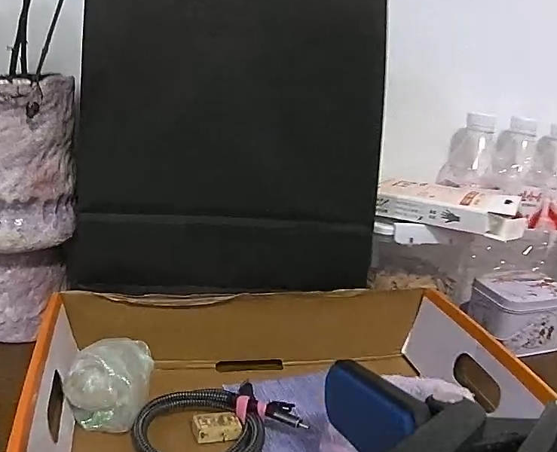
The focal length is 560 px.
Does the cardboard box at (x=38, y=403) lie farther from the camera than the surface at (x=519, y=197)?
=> no
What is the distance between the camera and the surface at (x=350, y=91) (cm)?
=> about 45.5 cm
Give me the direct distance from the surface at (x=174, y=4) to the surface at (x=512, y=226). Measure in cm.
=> about 34.7 cm
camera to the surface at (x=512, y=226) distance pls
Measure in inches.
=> about 18.8 in
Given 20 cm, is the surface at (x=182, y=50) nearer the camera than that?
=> no
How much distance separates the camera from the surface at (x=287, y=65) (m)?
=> about 0.447 m
